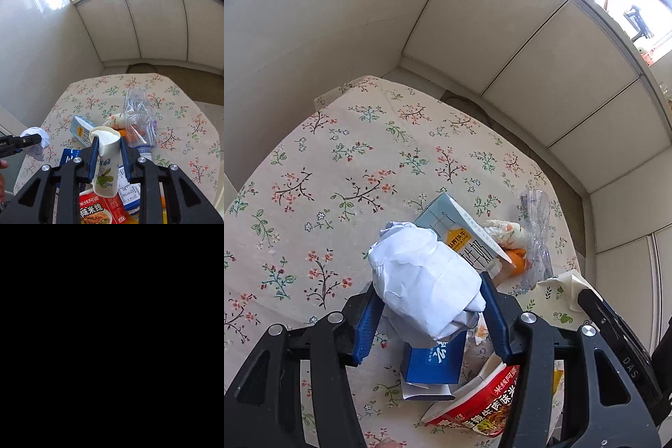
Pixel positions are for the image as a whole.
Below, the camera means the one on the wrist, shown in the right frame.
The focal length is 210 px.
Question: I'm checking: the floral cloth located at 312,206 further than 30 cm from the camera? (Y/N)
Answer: N.

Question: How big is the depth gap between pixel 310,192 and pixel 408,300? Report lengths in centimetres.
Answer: Approximately 11.6 cm.

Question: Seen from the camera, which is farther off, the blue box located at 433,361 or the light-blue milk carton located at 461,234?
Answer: The light-blue milk carton.

